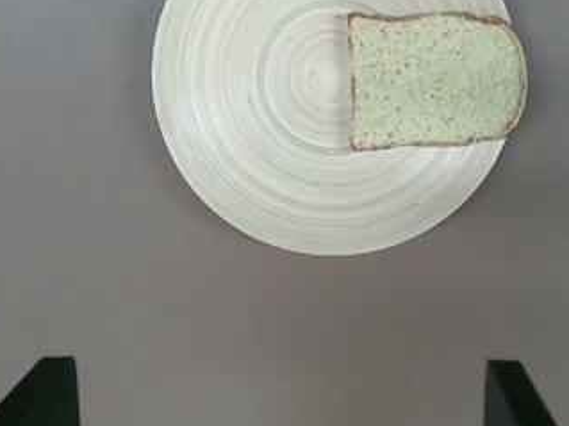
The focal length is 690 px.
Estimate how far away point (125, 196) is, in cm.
62.0
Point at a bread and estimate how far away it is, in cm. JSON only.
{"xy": [436, 77], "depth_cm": 56.5}
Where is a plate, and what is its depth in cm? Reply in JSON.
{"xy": [250, 52], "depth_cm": 58.9}
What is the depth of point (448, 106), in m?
0.566
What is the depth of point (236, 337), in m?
0.645
